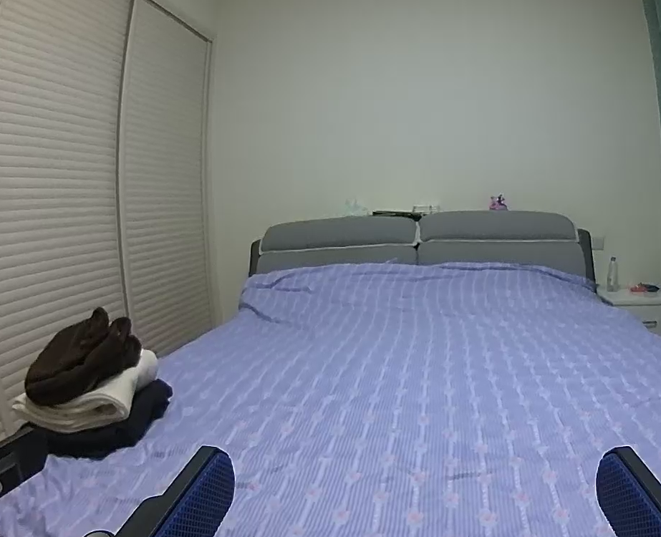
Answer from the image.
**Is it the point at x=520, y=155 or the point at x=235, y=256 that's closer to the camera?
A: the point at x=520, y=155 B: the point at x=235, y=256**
A: the point at x=520, y=155

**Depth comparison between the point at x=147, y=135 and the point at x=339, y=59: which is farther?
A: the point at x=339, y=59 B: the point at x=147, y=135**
A: the point at x=339, y=59

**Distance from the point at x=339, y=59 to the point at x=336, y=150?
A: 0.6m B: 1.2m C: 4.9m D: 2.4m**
A: 0.6m

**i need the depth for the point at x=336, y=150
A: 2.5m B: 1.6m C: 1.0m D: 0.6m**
A: 2.5m

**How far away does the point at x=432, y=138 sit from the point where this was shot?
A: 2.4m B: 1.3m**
A: 2.4m

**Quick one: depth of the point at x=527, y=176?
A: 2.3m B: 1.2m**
A: 2.3m

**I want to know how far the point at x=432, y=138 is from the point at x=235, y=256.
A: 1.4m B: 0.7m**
A: 1.4m

